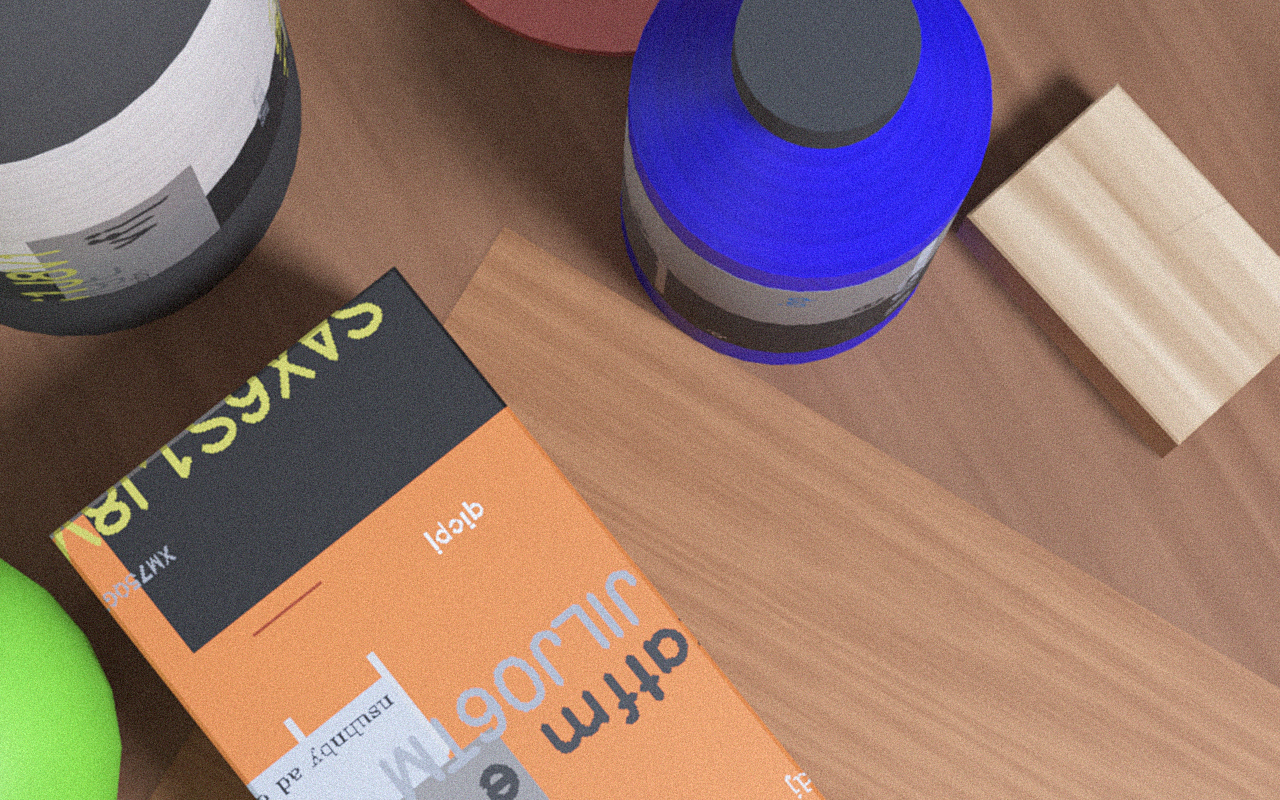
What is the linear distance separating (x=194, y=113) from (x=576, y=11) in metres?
0.140

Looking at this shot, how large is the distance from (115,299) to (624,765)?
13.3cm

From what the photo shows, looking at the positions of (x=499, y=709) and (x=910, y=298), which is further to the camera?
(x=910, y=298)

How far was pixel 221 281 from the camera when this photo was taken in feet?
2.417

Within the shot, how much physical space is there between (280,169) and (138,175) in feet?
0.326

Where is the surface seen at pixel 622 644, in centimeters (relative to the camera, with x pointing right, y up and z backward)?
(-0.3, -4.3, -66.4)

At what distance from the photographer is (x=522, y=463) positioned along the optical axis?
0.668 metres

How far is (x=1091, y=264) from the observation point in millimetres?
720

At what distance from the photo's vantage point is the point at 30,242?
25.20 inches

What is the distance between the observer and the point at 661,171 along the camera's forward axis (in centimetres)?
64.2

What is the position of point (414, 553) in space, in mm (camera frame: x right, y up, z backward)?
(-40, -27, -665)

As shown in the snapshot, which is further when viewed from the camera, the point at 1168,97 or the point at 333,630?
the point at 1168,97

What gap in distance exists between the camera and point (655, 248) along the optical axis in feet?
2.255

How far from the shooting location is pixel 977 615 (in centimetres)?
73.0

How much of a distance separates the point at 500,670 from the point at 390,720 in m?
0.021

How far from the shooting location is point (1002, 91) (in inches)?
29.37
